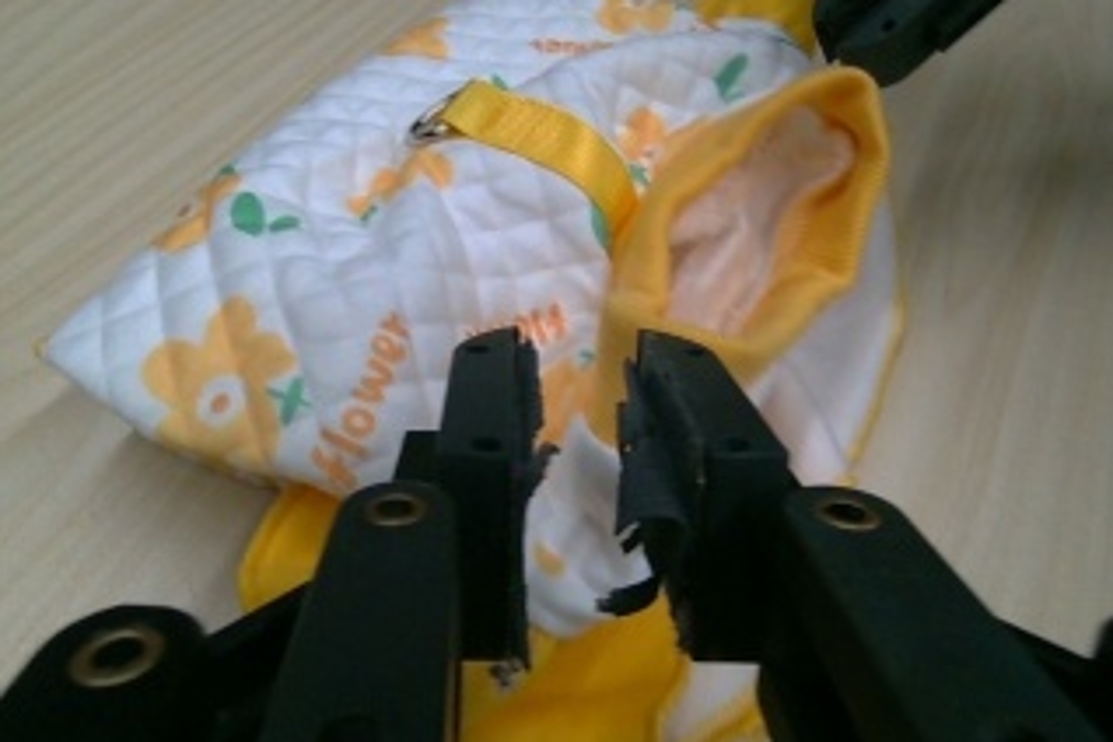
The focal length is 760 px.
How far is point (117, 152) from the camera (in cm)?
22.1
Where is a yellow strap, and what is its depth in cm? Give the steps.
Pixel: (544, 131)
Opposite edges: (463, 89), (635, 205)
Apparent size = sqrt((635 - 463)^2 + (205 - 89)^2) = 207 px
Real size ≈ 4.8 cm
Depth = focal length * real size / apparent size = 760 * 4.8 / 207 = 17.6 cm
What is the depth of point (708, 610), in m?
0.080
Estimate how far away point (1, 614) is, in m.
0.149
